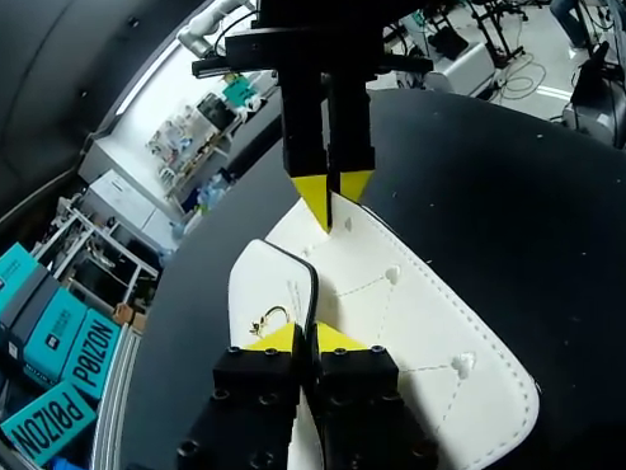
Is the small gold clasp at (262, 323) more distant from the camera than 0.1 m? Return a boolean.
true
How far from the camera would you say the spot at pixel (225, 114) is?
4.1 m
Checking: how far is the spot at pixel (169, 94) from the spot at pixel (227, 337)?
5.2 m
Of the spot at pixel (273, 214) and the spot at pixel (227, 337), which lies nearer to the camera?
the spot at pixel (227, 337)
